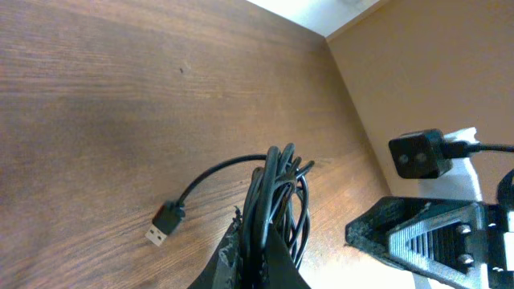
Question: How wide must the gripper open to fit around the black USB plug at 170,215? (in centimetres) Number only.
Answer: 2.6

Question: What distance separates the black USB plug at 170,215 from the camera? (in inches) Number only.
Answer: 11.2

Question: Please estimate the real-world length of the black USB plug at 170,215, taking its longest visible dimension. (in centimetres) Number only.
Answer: 4.5

